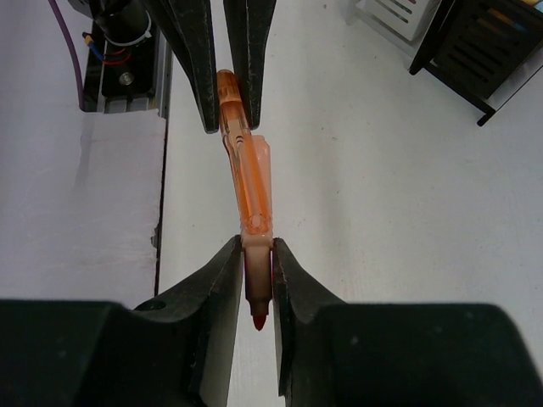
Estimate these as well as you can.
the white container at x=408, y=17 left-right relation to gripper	Right
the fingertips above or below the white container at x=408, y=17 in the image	Below
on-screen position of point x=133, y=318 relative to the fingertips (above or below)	Below
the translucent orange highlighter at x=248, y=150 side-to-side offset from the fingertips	Left by 0.004 metres
